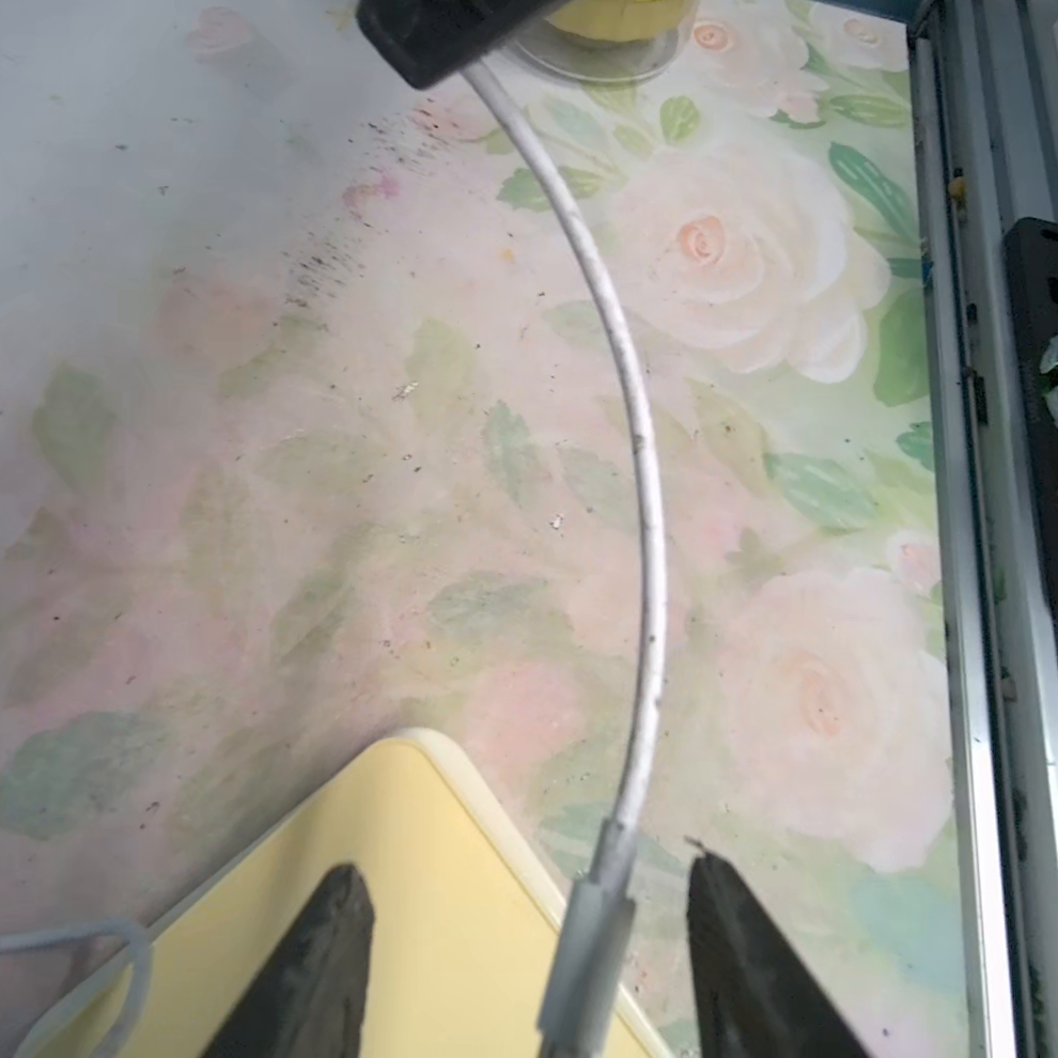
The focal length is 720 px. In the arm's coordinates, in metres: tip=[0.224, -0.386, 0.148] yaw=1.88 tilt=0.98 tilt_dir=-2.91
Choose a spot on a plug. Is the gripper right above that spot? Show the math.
Plug: at (589, 943)
Spot straight below the gripper: (482, 877)
Gap right in the picture ~ 0.008 m
Gap up in the picture ~ -0.008 m
Picture right, in the arm's axes = (cos(yaw), sin(yaw)) = (cos(1.88), sin(1.88)) = (-0.304, 0.953)
Picture up, in the arm's axes = (-sin(yaw), cos(yaw)) = (-0.953, -0.304)
Move = gap right * picture right + gap up * picture up = 0.008 * (-0.304, 0.953) + (-0.008) * (-0.953, -0.304) = (0.005, 0.010) m
New position = tip + move = (0.224, -0.386) + (0.005, 0.010) = (0.229, -0.376) m
Length of the move = sqrt(0.005**2 + 0.010**2) = 0.011 m
Lined up (within 0.02 m)? 0.011 < 0.02, so yes
